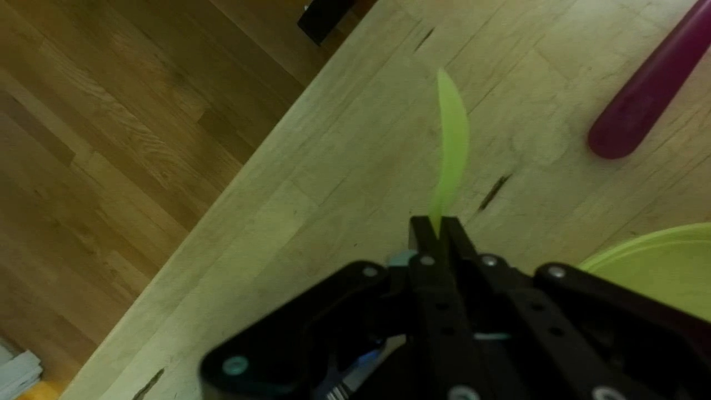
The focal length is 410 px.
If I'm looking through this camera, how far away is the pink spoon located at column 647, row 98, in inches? 7.1 in
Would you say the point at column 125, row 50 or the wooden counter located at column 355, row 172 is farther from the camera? the point at column 125, row 50
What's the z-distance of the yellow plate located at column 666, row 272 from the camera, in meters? 0.201 m
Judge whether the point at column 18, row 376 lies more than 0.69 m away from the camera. yes
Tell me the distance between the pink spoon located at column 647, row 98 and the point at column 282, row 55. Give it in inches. 40.6 in
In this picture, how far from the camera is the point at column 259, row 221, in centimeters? 22.5 cm
